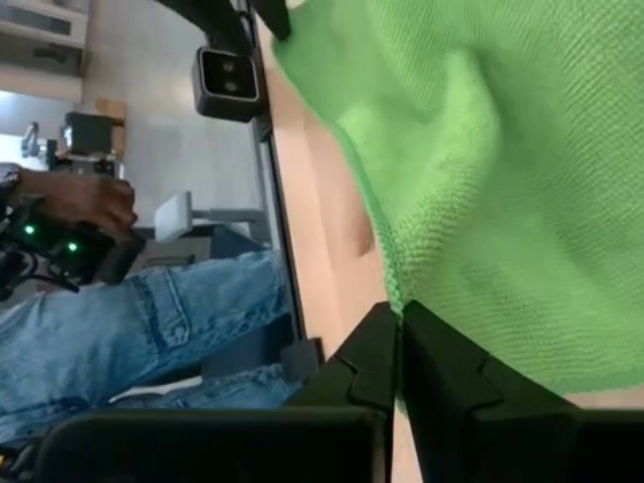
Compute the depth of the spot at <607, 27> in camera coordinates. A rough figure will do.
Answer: 12 cm
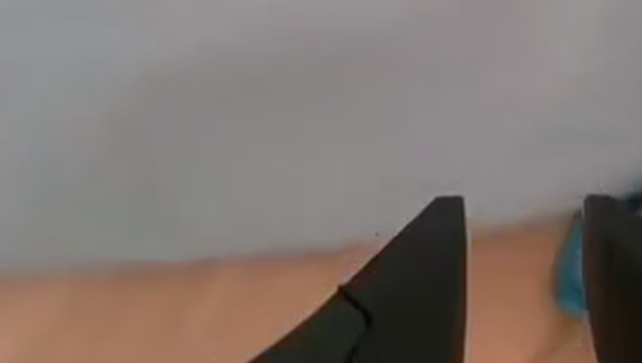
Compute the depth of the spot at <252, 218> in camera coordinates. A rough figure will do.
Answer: 16 cm
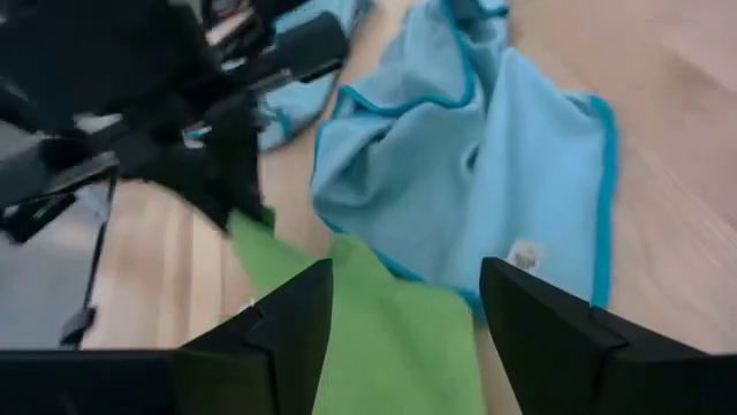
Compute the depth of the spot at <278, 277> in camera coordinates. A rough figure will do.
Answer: 19 cm
